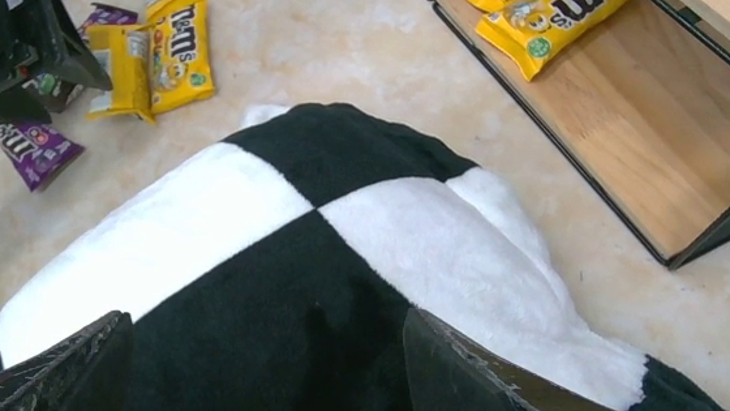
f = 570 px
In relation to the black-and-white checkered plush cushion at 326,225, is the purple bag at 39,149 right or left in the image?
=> left
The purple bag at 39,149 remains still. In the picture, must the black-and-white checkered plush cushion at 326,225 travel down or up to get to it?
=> up
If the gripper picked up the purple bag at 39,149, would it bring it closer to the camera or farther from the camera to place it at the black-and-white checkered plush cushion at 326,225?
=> closer
